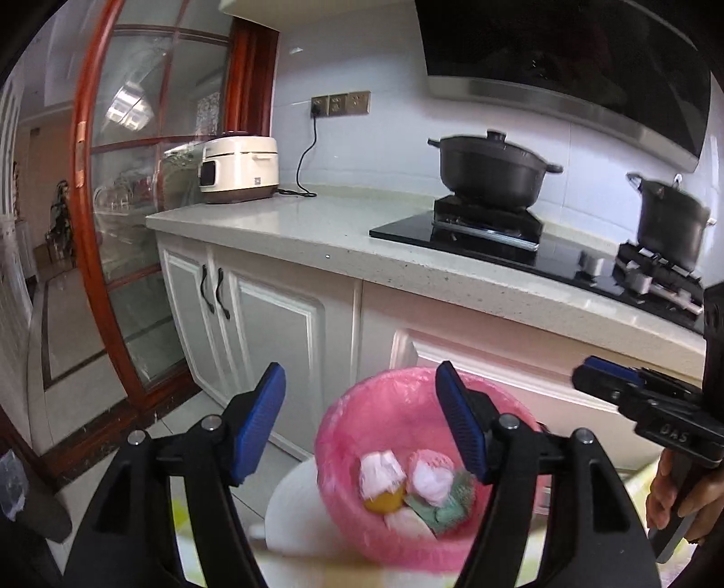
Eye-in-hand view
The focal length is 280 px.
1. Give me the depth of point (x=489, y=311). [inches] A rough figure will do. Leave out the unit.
11
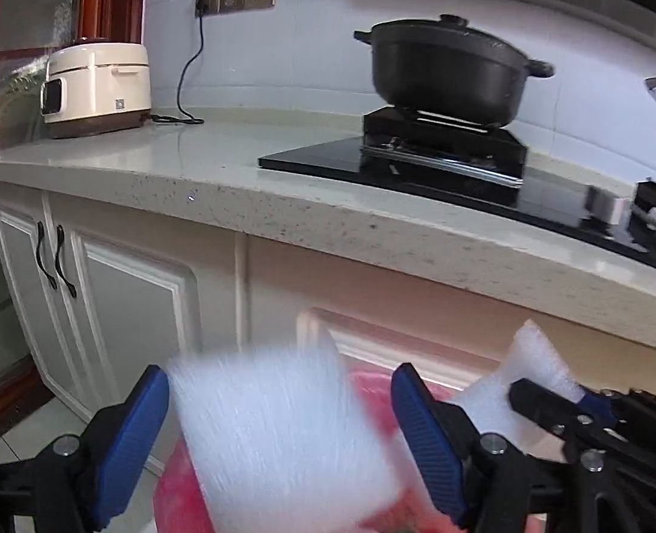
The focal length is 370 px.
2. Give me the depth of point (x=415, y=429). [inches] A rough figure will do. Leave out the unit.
4
